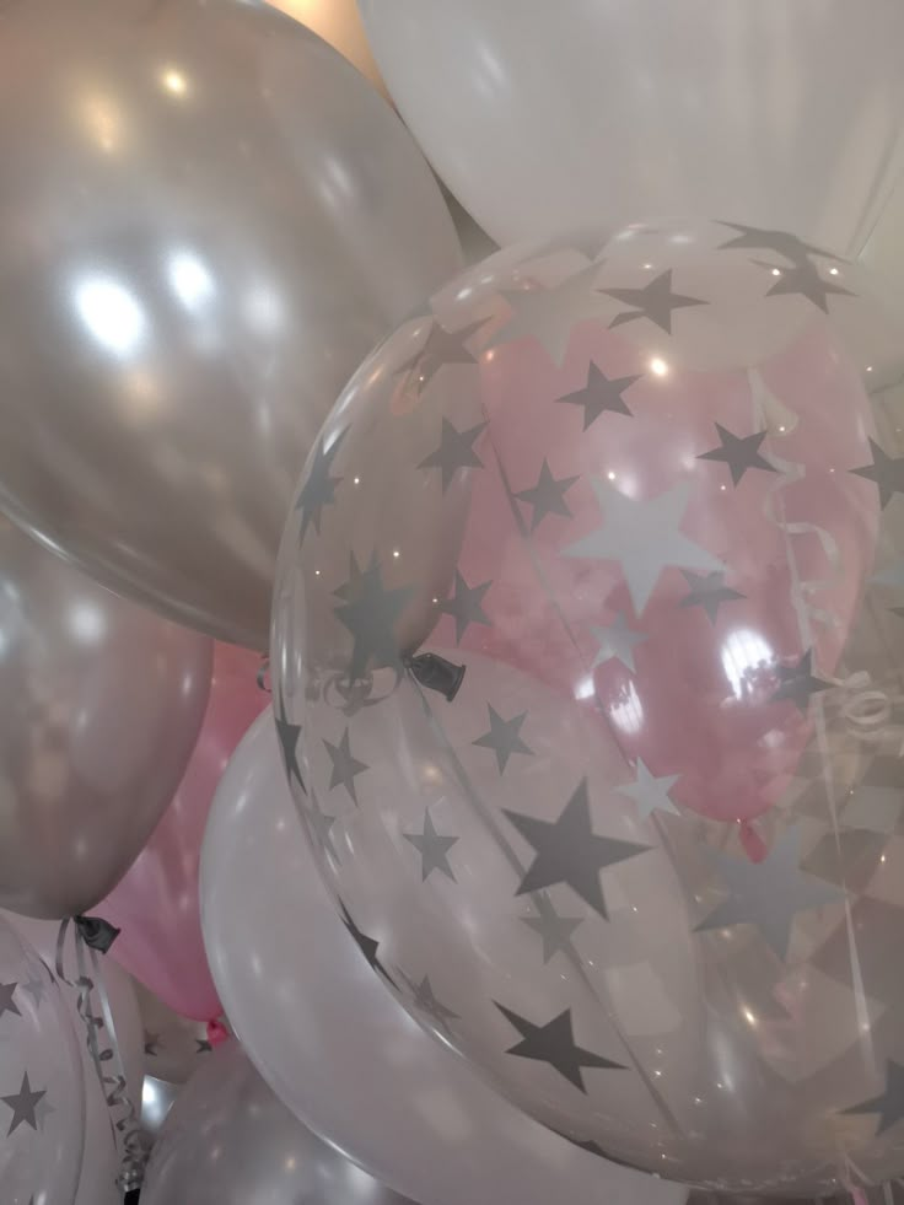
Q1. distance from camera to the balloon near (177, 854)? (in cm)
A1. 97.2 cm

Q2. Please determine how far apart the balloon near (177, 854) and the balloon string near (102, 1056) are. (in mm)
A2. 119 mm

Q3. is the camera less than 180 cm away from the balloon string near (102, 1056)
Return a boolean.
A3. true

